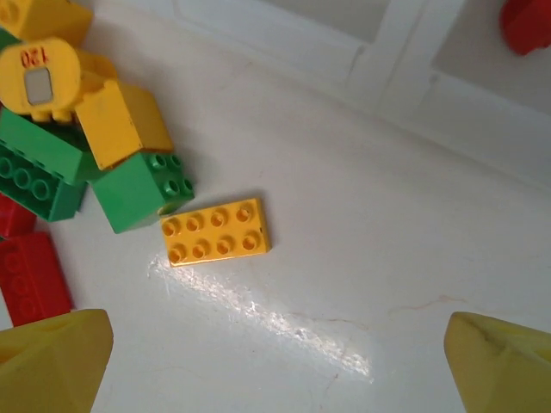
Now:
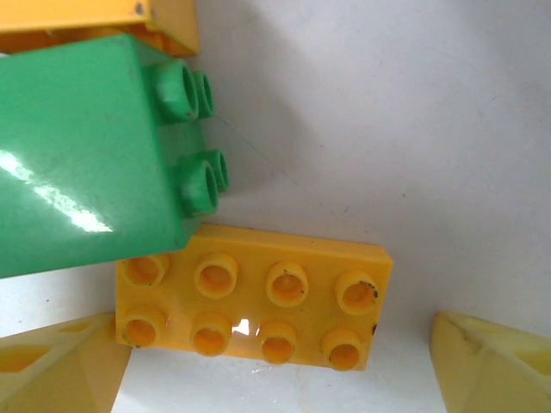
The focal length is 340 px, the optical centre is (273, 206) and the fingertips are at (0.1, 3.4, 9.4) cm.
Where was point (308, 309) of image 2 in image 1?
[228, 227]
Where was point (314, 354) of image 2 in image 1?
[238, 247]
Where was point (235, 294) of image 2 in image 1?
[201, 230]
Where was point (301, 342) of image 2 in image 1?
[230, 242]
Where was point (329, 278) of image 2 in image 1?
[231, 213]
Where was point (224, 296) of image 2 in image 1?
[197, 232]
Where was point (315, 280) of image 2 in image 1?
[227, 215]
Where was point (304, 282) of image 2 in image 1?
[222, 217]
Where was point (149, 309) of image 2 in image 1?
[174, 245]
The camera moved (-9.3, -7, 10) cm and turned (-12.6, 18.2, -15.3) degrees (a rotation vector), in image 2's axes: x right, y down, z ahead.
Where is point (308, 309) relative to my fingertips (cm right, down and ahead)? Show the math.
Match in image 1: (228, 227)
Lens distortion: small
Without the rotation = (228, 227) rotated by (12.6, -18.2, 15.3) degrees = (114, 120)
Shift in x = 114 − 308 = -194 px
Pixels from centre = 114 − 273 = -159 px
Depth = (focal length × move right − pixels from centre × move ahead) ÷ shift = (340 × (-9.3) − (-159) × 10) ÷ (-194) = (-3162 − (-1590)) ÷ (-194) = -1572 ÷ (-194) = 8.1 cm
Right of the camera = (x − centre x) × depth ÷ focal length = (308 − 273) × 8.1 ÷ 340 = 0.8 cm
Down from the camera = (y − centre y) × depth ÷ focal length = (309 − 206) × 8.1 ÷ 340 = 2.5 cm
Offset = (right, down, depth) − fingertips = (0.8, 2.5, 8.1) − (0.1, 3.4, 9.4) = (0.7, -0.9, -1.3) cm
If I closed now, would that point be between the fingertips? maybe
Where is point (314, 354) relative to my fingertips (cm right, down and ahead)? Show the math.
Match in image 1: (238, 247)
Lens distortion: small
Without the rotation = (238, 247) rotated by (12.6, -18.2, 15.3) degrees = (122, 145)
Shift in y = 145 − 354 = -209 px
Pixels from centre = 145 − 206 = -61 px
Depth = (focal length × move down − pixels from centre × move ahead) ÷ shift = (340 × (-7) − (-61) × 10) ÷ (-209) = (-2380 − (-610)) ÷ (-209) = -1770 ÷ (-209) = 8.5 cm
Right of the camera = (x − centre x) × depth ÷ focal length = (314 − 273) × 8.5 ÷ 340 = 1.0 cm
Down from the camera = (y − centre y) × depth ÷ focal length = (354 − 206) × 8.5 ÷ 340 = 3.7 cm
Offset = (right, down, depth) − fingertips = (1.0, 3.7, 8.5) − (0.1, 3.4, 9.4) = (0.9, 0.3, -0.9) cm
If I closed now, would that point be between the fingertips? yes
